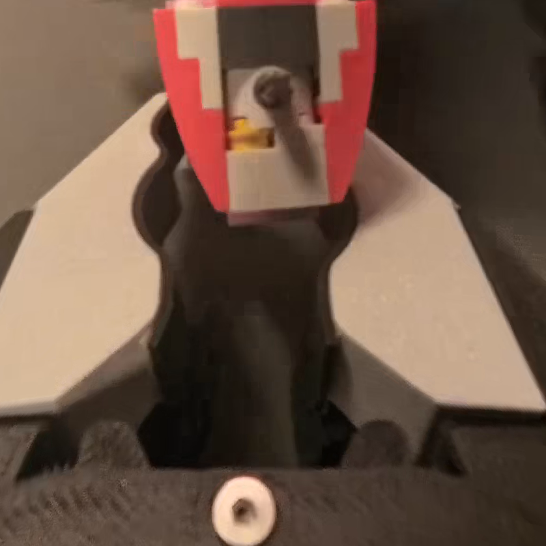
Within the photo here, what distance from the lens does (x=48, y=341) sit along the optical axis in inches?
2.88

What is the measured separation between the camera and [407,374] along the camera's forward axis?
7.2 cm

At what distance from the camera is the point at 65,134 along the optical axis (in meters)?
0.14

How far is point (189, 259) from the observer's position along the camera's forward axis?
15.4 cm

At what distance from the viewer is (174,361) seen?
0.481 ft

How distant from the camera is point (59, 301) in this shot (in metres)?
0.08

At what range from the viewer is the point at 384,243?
89 mm

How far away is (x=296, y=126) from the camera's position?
0.08m

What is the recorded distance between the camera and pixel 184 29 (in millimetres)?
74
